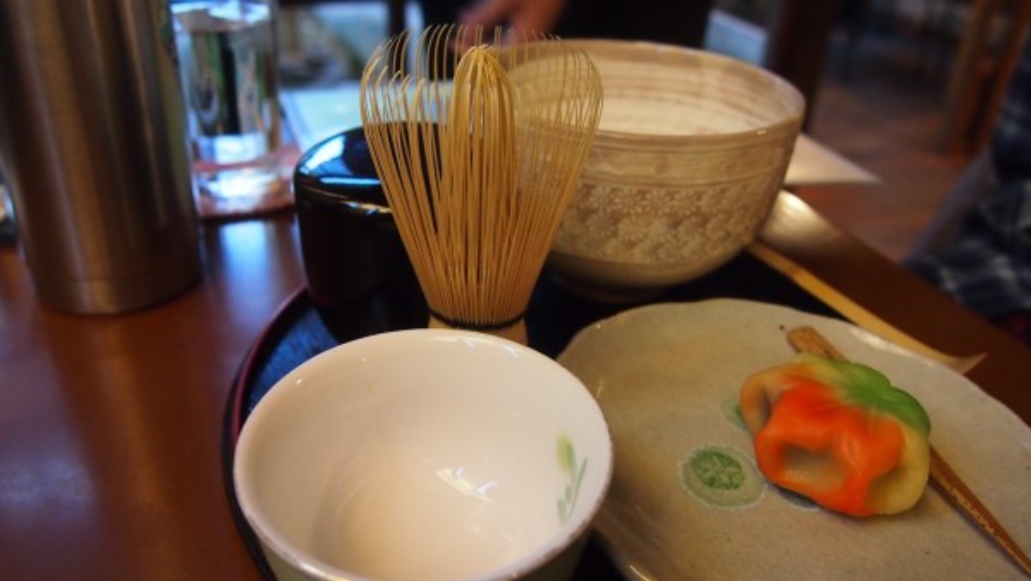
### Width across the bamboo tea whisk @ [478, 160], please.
5.4 centimeters

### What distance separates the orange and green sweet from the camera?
30.9 centimeters

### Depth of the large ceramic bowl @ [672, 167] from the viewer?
34.8 centimeters

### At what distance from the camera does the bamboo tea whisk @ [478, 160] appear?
29.3 centimeters

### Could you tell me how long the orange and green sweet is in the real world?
5.4 centimeters

